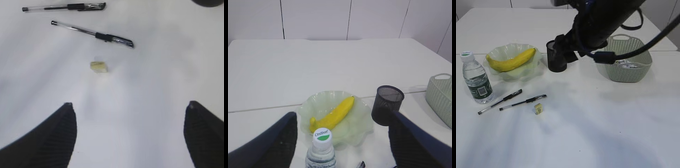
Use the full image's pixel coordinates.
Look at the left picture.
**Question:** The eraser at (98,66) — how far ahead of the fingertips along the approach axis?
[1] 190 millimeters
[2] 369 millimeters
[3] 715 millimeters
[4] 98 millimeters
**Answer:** 1

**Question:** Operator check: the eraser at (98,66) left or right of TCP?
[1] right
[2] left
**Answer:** 2

